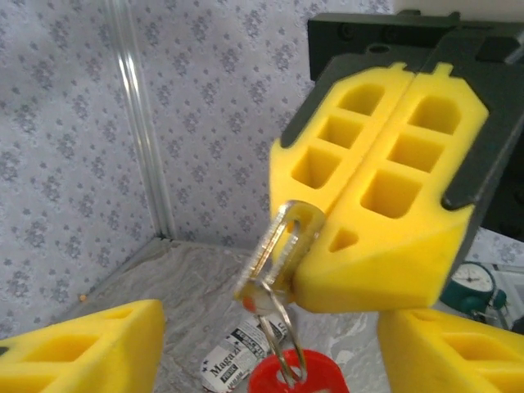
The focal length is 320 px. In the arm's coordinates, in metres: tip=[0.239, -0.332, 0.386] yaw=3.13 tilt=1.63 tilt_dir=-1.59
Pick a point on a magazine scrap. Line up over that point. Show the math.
Magazine scrap: at (225, 363)
Where the gripper would land: (270, 317)
Error right in the picture ≈ -0.090 m
Error up in the picture ≈ 0.255 m, after correcting for the viewing angle (in raw pixels, the point is below the landing spot)
Picture right, in the arm's axes = (cos(yaw), sin(yaw)) = (cos(3.13), sin(3.13)) = (-1.000, 0.012)
Picture up, in the arm's axes = (-sin(yaw), cos(yaw)) = (-0.012, -1.000)
Move = error right × picture right + error up × picture up = -0.090 × (-1.000, 0.012) + 0.255 × (-0.012, -1.000) = (0.087, -0.256) m
New position = tip + move = (0.239, -0.332) + (0.087, -0.256) = (0.326, -0.588) m
Distance to move = √(0.087² + (-0.256)²) = 0.270 m
Lined up before the move (within 0.02 m)? 0.270 ≥ 0.02, so no
